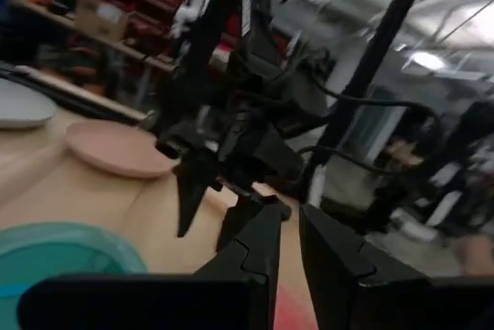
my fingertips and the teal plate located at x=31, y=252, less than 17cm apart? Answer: no
